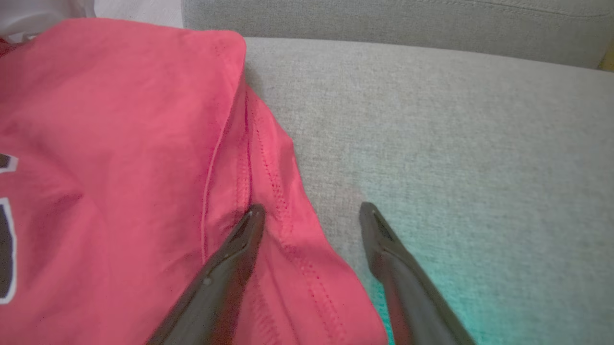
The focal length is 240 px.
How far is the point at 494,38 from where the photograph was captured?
0.882ft

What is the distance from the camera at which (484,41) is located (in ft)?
0.899

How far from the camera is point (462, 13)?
256mm

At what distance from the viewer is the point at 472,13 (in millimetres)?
254

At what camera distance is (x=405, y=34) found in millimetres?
288

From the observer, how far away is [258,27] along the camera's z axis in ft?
1.029

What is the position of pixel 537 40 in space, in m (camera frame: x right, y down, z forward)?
(0.269, -0.177, 0.259)

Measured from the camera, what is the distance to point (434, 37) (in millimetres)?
283

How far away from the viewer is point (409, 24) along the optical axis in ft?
0.910

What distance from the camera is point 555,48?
261 millimetres
